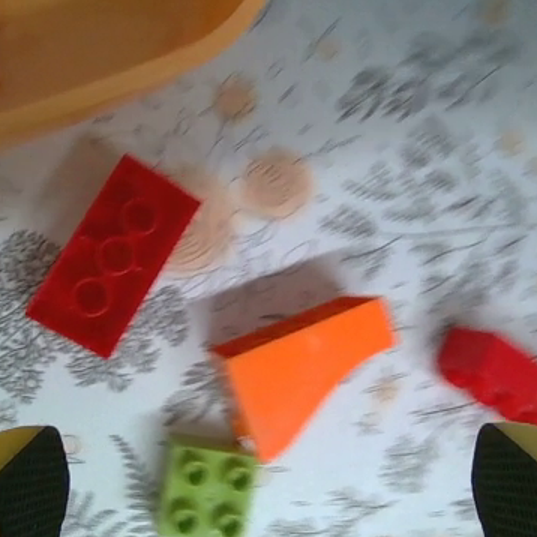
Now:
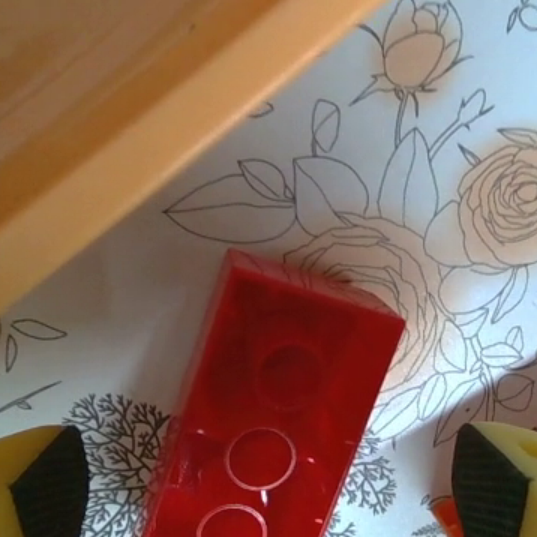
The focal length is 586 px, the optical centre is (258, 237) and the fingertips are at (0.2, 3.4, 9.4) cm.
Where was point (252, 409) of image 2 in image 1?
[116, 229]
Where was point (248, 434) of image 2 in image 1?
[112, 241]
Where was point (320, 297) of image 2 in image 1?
[164, 180]
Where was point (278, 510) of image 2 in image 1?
[116, 292]
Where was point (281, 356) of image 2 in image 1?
[137, 206]
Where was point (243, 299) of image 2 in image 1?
[127, 171]
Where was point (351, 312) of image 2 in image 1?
[177, 191]
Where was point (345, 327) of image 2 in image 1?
[172, 198]
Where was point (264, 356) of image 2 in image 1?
[130, 203]
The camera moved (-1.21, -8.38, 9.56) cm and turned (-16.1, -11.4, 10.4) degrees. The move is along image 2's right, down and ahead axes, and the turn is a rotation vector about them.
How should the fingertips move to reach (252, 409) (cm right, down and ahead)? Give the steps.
In image 1: (116, 229)
Lens distortion: small
Corrected for the turn = (116, 229) rotated by (16.1, 11.4, -10.4) degrees = (218, 78)
Parallax in y = 78 - 409 = -331 px
Pixels from centre = 78 - 237 = -159 px
Depth = (focal length · move down - pixels from centre · move ahead) / parallax = (586 · (-8.38) - (-159) · 9.56) / (-331) = (-4910.68 - (-1520.04)) / (-331) = -3390.64 / (-331) = 10.2 cm
Right of the camera = (x - centre x) · depth / focal length = (252 - 258) · 10.2 / 586 = -0.1 cm
Down from the camera = (y - centre y) · depth / focal length = (409 - 237) · 10.2 / 586 = 3.0 cm
Offset = (right, down, depth) - fingertips = (-0.1, 3.0, 10.2) - (0.2, 3.4, 9.4) = (-0.3, -0.4, 0.8) cm
Is that point where the fingertips would close? maybe
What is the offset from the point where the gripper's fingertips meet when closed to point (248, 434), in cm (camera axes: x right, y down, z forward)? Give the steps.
In image 1: (112, 241)
Lens distortion: small
Corrected for the turn = (112, 241) rotated by (16.1, 11.4, -10.4) degrees = (217, 91)
Parallax in y = 91 - 434 = -343 px
Pixels from centre = 91 - 237 = -146 px
Depth = (focal length · move down - pixels from centre · move ahead) / parallax = (586 · (-8.38) - (-146) · 9.56) / (-343) = (-4910.68 - (-1395.76)) / (-343) = -3514.92 / (-343) = 10.2 cm
Right of the camera = (x - centre x) · depth / focal length = (248 - 258) · 10.2 / 586 = -0.2 cm
Down from the camera = (y - centre y) · depth / focal length = (434 - 237) · 10.2 / 586 = 3.4 cm
Offset = (right, down, depth) - fingertips = (-0.2, 3.4, 10.2) - (0.2, 3.4, 9.4) = (-0.4, 0.0, 0.8) cm
Is that point where the fingertips would close? maybe
